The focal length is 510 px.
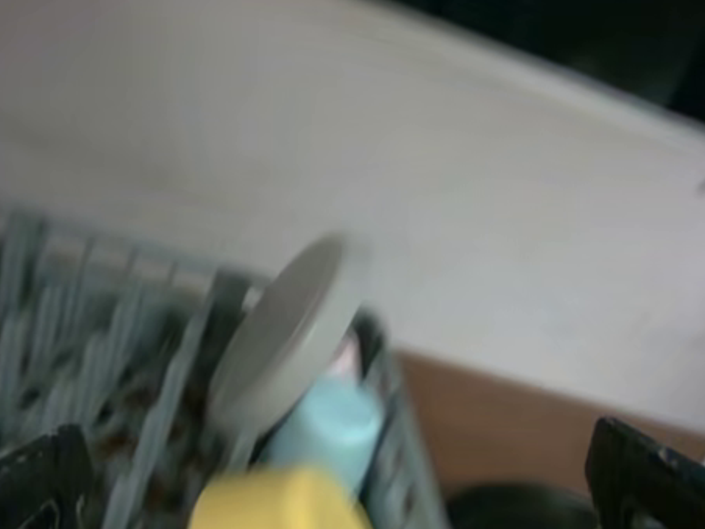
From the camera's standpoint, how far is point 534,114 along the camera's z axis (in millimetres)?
601

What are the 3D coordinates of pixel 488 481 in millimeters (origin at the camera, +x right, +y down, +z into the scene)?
(132, 211, 492)

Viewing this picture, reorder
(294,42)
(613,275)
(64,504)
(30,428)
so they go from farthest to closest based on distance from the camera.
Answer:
(613,275), (294,42), (30,428), (64,504)

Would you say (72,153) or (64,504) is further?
(72,153)

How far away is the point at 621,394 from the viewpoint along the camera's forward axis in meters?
0.75

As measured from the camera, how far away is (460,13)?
0.57m

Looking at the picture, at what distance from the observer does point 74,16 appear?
0.53 metres

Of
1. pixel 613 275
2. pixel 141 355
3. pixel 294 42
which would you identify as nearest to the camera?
pixel 141 355

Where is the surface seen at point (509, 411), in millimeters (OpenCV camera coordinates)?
(196, 184, 637)

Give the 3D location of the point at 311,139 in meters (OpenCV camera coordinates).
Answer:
(-0.049, -0.145, 0.592)

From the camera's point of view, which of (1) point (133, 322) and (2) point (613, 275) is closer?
(1) point (133, 322)

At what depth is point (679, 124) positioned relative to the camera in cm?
62.1

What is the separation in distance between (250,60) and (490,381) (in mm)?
508

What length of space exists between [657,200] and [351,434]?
55.2 centimetres

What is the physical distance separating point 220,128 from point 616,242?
51.9cm

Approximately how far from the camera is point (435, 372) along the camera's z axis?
66.5 centimetres

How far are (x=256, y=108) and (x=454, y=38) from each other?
23.5cm

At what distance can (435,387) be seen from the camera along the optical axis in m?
0.62

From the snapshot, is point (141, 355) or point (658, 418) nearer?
point (141, 355)

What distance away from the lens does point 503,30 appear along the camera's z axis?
0.58 m

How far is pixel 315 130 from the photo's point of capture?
1.931ft

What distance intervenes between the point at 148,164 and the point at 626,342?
2.221ft

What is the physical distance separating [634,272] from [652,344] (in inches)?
4.79
